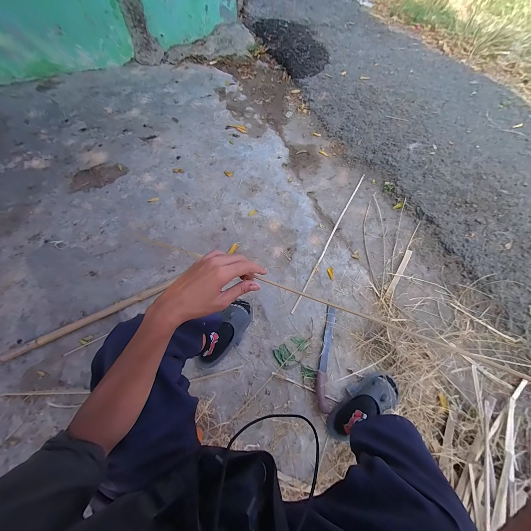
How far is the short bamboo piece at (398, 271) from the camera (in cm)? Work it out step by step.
Edges: (409, 250), (387, 297)
Real size ≈ 23.2 cm
Apparent size = √((409 - 387)² + (297 - 250)²) = 52 px
Focal length ≈ 230 px
Depth = focal length × real size / apparent size = 230 × 23.2 / 52 = 102.6 cm
